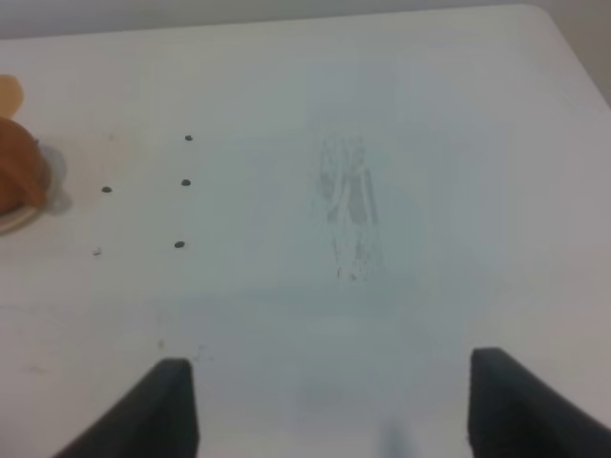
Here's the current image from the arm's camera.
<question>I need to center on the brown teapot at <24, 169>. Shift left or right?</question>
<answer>left</answer>
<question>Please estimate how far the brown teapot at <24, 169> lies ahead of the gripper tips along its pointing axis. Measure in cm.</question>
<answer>35.9 cm</answer>
